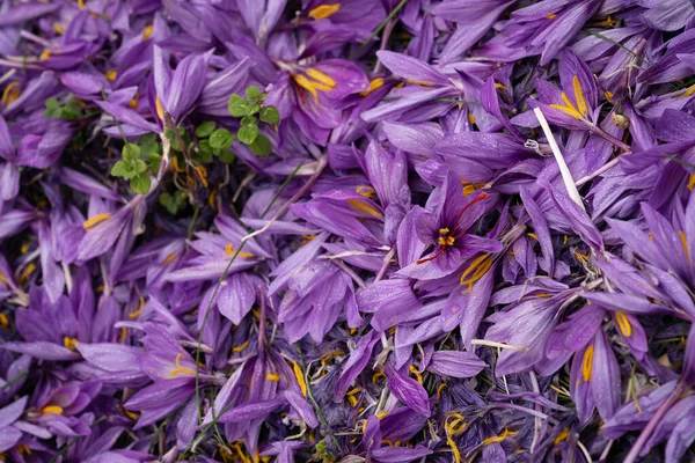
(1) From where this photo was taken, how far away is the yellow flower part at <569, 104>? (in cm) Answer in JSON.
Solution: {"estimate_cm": 43.4}
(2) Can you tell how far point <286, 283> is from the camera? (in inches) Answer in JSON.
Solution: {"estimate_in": 18.4}
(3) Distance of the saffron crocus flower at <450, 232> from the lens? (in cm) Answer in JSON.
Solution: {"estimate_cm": 43.0}
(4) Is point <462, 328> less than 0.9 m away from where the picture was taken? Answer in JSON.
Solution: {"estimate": true}
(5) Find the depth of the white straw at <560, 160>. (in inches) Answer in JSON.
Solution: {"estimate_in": 16.8}
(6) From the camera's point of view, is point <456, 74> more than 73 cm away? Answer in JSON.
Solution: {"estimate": false}
